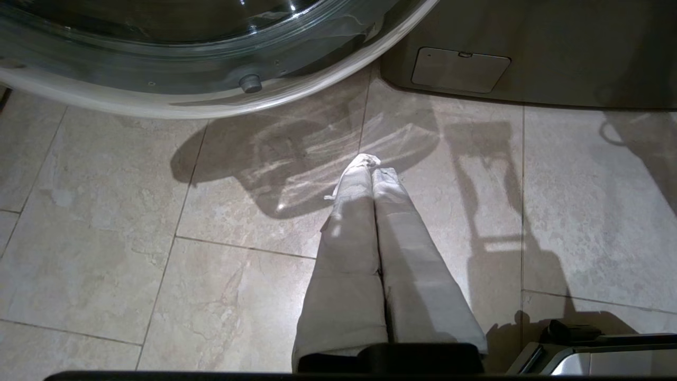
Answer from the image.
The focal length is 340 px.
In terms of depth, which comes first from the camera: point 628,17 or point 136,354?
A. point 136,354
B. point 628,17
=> B
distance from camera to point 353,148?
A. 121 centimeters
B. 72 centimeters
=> B
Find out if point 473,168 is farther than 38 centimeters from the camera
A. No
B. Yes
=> B
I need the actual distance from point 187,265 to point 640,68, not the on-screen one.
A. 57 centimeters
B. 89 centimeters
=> B
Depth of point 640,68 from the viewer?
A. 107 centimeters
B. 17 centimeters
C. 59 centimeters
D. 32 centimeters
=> C
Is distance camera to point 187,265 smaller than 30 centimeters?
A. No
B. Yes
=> A
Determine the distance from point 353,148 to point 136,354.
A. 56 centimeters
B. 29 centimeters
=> A
